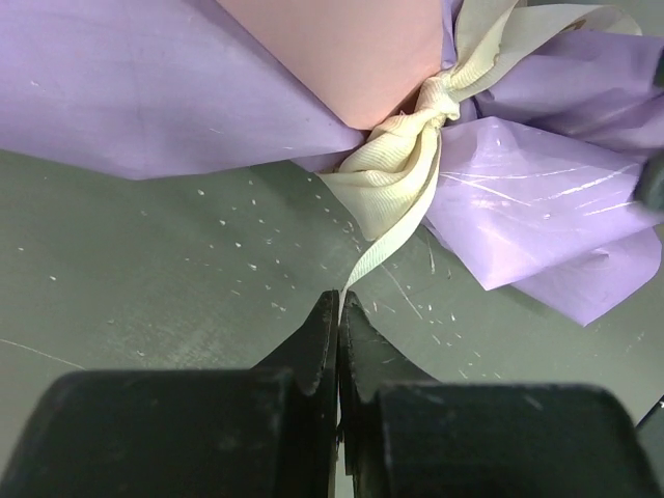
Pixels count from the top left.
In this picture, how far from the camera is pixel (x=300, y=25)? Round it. About 0.08 m
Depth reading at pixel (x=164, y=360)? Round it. About 0.18 m
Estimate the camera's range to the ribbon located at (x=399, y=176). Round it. About 0.11 m
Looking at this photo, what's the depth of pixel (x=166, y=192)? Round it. About 0.17 m
